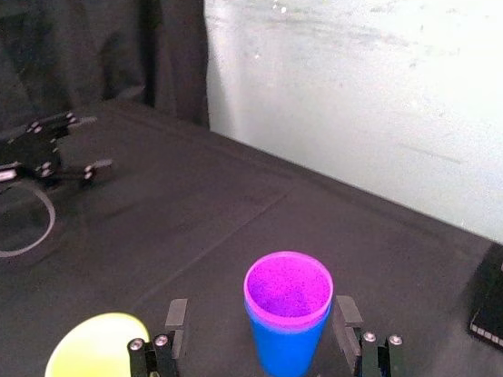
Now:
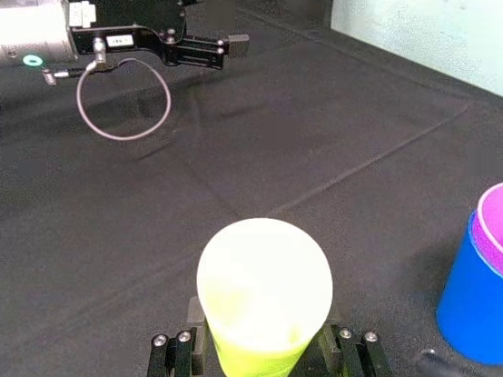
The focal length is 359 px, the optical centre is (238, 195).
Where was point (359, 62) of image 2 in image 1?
[219, 155]
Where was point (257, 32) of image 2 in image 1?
[140, 136]
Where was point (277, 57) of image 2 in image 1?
[154, 157]
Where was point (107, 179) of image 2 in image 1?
[0, 290]
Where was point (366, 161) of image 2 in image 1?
[218, 240]
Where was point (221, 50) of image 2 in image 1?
[89, 174]
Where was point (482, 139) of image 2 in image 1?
[302, 210]
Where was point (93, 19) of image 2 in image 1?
out of view
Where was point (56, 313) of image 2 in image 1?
out of view
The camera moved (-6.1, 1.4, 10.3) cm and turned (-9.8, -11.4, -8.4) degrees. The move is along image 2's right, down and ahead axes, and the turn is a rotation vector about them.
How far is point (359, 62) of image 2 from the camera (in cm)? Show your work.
Same point in image 1: (219, 155)
Lens distortion: small
Corrected for the turn = (219, 155) rotated by (9.8, 11.4, 8.4) degrees = (302, 93)
Shift in x = 302 − 359 = -57 px
Pixels from centre = 302 − 238 = 64 px
Depth = (focal length × move right − pixels from centre × move ahead) ÷ shift = (359 × (-6.1) − 64 × 10.3) ÷ (-57) = (-2189.9 − 659.2) ÷ (-57) = -2849.1 ÷ (-57) = 50.0 cm
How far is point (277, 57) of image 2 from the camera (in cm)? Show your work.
Same point in image 1: (154, 157)
Lens distortion: small
Corrected for the turn = (154, 157) rotated by (9.8, 11.4, 8.4) degrees = (236, 88)
Shift in x = 236 − 277 = -41 px
Pixels from centre = 236 − 238 = -2 px
Depth = (focal length × move right − pixels from centre × move ahead) ÷ shift = (359 × (-6.1) − (-2) × 10.3) ÷ (-41) = (-2189.9 − (-20.6)) ÷ (-41) = -2169.3 ÷ (-41) = 52.9 cm
